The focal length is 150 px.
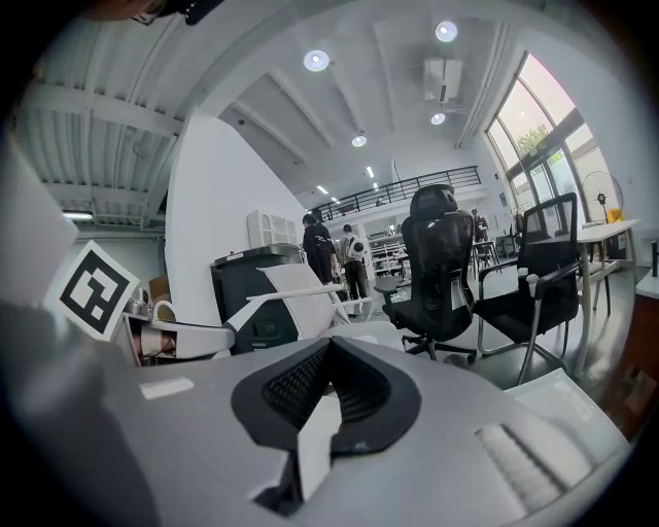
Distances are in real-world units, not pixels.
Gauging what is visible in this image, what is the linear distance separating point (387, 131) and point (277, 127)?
3767 mm

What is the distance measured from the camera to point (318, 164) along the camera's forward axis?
5488 millimetres

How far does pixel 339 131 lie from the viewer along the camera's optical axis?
14.548ft

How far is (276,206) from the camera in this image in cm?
298.8

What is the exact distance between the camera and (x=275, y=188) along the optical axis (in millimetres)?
3064

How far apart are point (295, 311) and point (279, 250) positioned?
429 mm

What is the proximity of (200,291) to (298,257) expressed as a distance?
66.6 cm

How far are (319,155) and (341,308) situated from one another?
6027 millimetres

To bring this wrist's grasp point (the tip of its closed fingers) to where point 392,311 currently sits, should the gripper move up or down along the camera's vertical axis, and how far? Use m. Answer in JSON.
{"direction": "down", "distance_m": 0.268}

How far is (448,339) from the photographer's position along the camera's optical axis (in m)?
0.678

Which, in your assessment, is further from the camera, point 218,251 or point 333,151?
point 333,151

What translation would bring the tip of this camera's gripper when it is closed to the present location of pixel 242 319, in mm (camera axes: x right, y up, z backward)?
(-112, -26, -80)

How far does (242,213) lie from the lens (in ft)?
7.097

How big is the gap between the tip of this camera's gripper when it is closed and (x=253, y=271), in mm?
869

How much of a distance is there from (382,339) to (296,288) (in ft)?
1.576

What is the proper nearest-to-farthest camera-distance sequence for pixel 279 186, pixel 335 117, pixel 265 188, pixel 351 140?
pixel 265 188 → pixel 279 186 → pixel 335 117 → pixel 351 140

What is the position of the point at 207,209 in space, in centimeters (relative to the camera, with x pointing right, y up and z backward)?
(-87.3, 37.1, -90.4)

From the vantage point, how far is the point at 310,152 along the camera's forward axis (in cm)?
511.9

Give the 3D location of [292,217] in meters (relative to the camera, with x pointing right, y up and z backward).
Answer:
(-0.858, 1.012, -3.447)

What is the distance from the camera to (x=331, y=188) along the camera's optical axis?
631.5cm

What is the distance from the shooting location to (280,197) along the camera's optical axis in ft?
10.440

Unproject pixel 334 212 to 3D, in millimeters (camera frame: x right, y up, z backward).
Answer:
(170, 2088, -6422)

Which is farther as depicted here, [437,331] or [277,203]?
[277,203]

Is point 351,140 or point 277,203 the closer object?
point 277,203

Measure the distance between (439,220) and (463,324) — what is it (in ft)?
1.918

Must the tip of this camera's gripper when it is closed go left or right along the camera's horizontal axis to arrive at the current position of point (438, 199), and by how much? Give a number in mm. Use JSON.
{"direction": "right", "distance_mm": 541}

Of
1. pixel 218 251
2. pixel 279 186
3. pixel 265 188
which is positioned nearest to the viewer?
pixel 218 251
